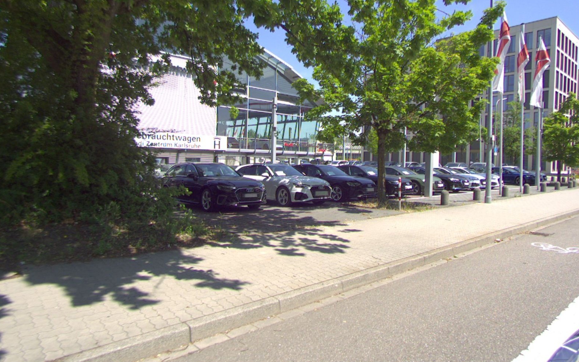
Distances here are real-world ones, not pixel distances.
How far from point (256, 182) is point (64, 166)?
5.64 m

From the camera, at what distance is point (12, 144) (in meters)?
5.30

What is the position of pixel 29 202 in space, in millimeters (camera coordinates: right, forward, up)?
(-3894, 5395, -310)

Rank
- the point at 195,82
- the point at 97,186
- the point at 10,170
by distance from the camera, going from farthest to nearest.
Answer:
the point at 195,82, the point at 97,186, the point at 10,170

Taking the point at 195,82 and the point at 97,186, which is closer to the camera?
the point at 97,186

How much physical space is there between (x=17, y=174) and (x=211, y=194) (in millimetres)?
5097

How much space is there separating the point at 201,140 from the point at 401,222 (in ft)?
65.3

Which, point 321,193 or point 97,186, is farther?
point 321,193

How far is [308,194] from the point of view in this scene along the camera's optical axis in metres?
11.5

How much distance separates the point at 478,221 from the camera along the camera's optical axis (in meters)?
9.13

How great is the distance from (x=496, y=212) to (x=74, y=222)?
10525 mm

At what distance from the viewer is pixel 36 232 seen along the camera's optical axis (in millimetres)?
4960

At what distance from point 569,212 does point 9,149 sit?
14.8 m

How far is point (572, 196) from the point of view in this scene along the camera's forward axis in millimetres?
17039

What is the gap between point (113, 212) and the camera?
589 centimetres

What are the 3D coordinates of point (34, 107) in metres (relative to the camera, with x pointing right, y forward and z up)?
(-3.96, 5.53, 1.10)

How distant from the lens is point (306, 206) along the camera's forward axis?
37.5ft

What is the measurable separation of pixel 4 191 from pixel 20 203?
13.5 inches

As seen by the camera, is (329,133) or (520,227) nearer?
(520,227)

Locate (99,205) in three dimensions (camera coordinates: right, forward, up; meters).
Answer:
(-3.07, 5.86, -0.37)

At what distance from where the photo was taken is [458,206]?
11.7 m

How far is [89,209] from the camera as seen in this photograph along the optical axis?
5.70 meters

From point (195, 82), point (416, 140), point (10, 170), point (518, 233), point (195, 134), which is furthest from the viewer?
point (195, 134)
